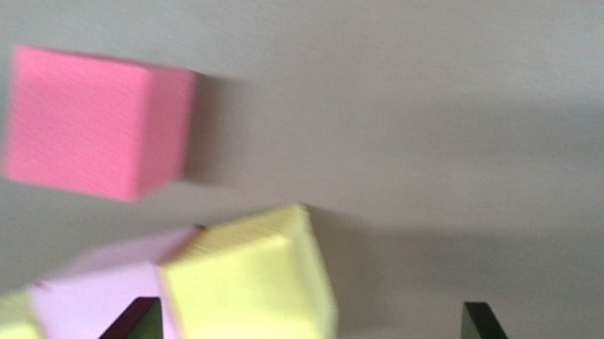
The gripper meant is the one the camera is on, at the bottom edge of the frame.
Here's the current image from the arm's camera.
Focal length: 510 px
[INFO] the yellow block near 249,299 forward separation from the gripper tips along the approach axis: 6.0 centimeters
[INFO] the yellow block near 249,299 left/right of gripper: Left
